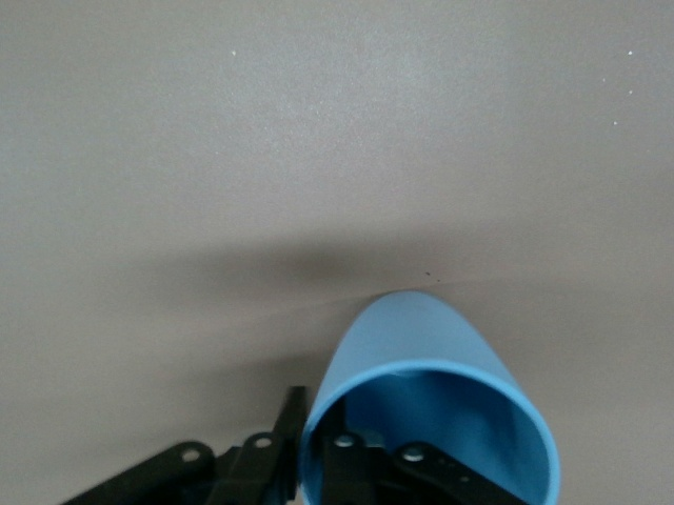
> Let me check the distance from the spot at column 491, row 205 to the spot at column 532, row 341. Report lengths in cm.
7.9 centimetres
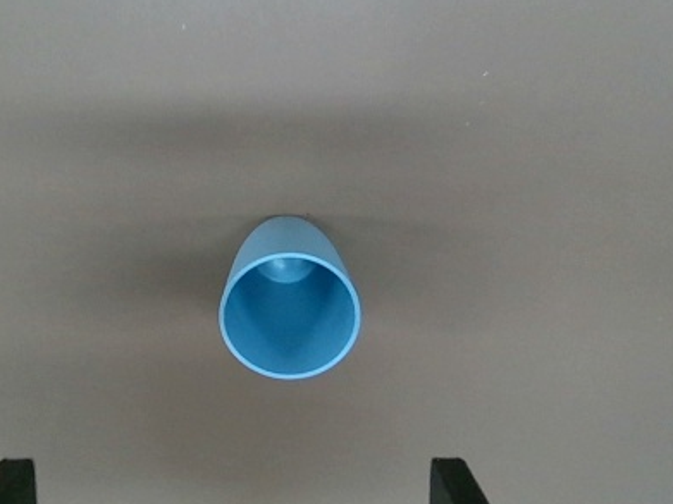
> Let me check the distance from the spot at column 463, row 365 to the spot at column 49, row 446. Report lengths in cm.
32.6 centimetres
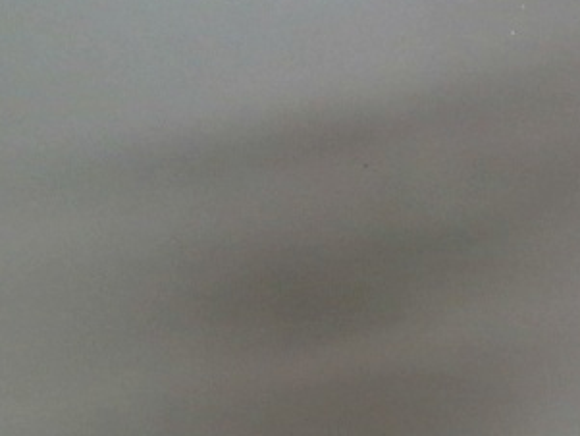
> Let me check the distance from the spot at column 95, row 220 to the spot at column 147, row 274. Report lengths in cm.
4.7 centimetres
